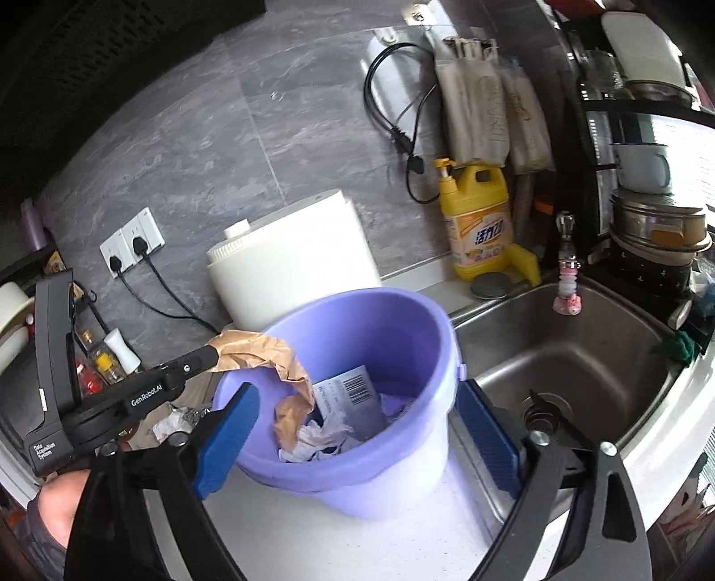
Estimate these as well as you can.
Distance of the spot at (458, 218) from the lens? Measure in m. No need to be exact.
around 0.45 metres
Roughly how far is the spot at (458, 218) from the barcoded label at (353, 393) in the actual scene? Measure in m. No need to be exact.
around 0.35 metres
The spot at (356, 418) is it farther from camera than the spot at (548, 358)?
no
